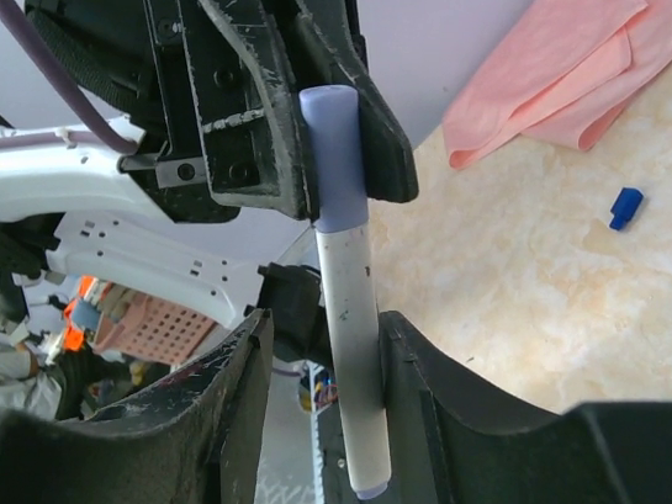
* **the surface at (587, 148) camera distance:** 43.9 cm.
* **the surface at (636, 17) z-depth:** 46.3 cm.
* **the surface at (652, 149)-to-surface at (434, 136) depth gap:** 27.8 cm.
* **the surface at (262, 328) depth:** 12.5 cm.
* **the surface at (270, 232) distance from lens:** 84.7 cm.
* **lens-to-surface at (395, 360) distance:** 10.7 cm.
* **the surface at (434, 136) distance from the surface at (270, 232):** 33.4 cm.
